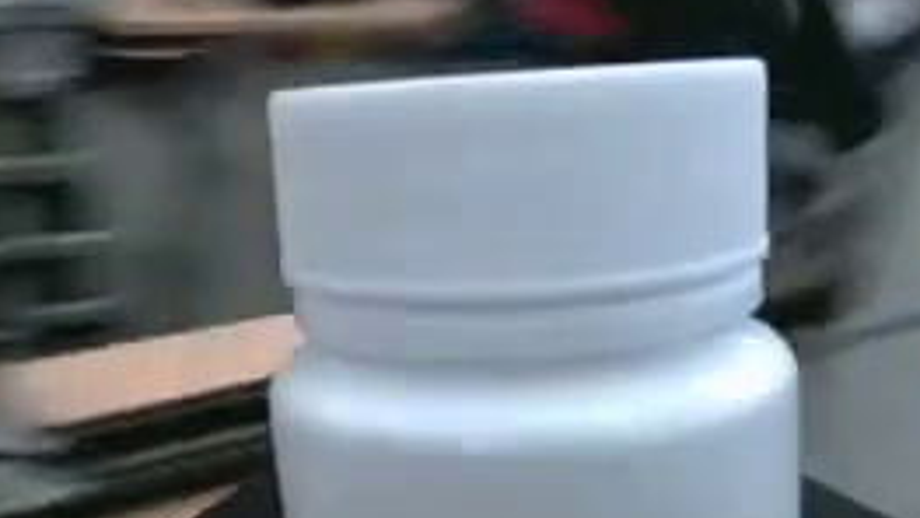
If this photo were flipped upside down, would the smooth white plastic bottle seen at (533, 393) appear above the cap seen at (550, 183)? Yes
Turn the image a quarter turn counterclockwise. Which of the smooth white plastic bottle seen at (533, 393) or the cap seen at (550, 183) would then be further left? The cap
